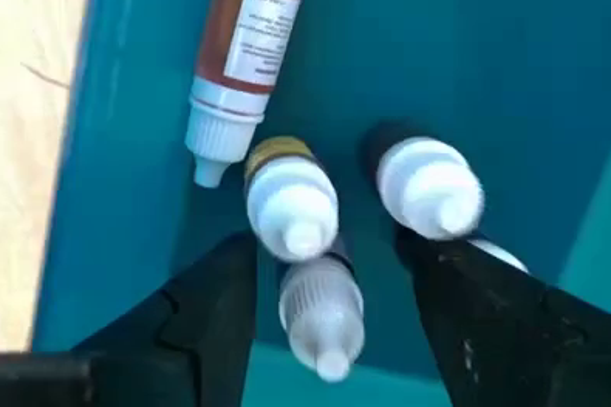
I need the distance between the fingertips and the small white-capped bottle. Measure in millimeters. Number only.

24

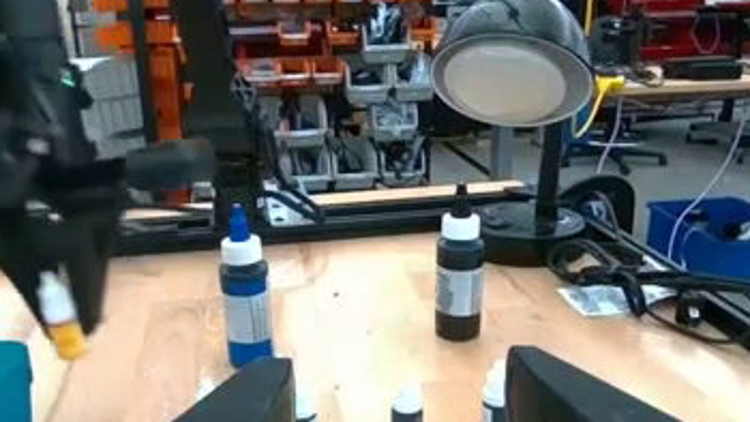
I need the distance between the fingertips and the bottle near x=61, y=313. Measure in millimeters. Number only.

303

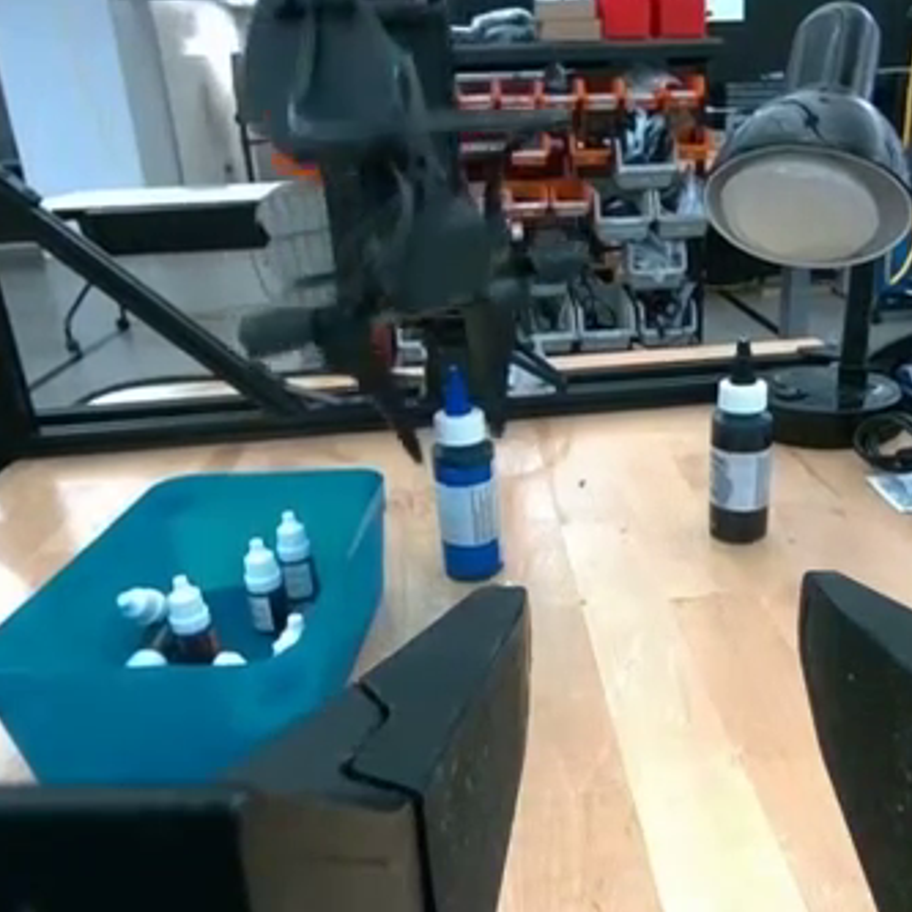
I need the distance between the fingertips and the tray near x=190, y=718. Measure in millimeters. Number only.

279

